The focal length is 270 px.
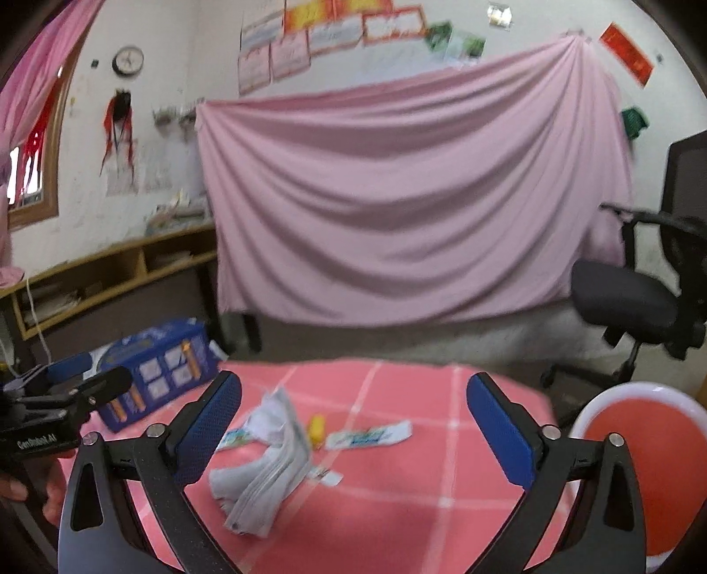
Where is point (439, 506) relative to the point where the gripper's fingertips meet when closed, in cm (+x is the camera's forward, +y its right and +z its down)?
(1.2, 6.1, 11.2)

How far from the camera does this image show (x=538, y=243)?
0.782 meters

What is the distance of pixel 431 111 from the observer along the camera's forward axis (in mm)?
759

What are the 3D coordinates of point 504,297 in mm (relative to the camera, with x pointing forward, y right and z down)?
(891, 566, 9)

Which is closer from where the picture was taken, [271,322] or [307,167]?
[307,167]

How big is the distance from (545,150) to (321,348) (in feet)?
4.215

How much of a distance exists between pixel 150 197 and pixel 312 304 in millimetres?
976

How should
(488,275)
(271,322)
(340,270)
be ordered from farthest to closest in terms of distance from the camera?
(271,322)
(340,270)
(488,275)

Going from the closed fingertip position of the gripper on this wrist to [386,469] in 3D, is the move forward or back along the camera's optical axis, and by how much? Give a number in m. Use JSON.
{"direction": "forward", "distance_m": 0.059}

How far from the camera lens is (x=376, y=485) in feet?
0.565

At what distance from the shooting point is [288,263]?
1.075 meters

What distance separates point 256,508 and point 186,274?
140.7 cm

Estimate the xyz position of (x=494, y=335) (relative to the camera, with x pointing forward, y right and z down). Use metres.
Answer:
(1.004, 0.591, 0.167)

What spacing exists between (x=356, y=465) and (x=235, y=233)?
108.3cm

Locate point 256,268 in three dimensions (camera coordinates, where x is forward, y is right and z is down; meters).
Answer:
(1.103, -0.403, -0.113)

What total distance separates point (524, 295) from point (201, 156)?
1.466 meters

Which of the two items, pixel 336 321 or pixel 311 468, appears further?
pixel 336 321

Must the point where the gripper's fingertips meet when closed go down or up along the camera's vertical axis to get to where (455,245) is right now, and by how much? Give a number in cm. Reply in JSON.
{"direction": "up", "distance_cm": 21.0}

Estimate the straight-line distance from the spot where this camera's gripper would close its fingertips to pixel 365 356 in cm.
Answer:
112.0

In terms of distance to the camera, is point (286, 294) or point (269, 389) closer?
point (269, 389)

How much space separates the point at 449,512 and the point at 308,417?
169mm

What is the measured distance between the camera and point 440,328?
1071 mm

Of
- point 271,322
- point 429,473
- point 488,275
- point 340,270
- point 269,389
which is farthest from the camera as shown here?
point 271,322

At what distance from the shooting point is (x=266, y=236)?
1.067 meters

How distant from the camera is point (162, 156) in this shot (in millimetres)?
1015

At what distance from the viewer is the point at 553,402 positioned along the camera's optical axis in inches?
28.92

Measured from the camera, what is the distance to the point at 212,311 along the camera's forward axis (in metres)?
1.396
